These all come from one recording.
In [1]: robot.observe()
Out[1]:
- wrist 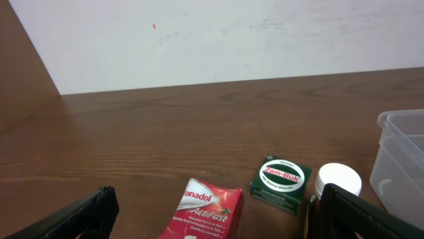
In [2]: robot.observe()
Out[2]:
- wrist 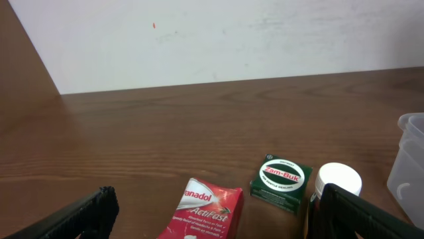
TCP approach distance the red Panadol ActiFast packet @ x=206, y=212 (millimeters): 93
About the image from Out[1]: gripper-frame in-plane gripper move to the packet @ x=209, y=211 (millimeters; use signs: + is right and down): -3, +119
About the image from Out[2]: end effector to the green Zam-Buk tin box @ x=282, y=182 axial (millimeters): 134
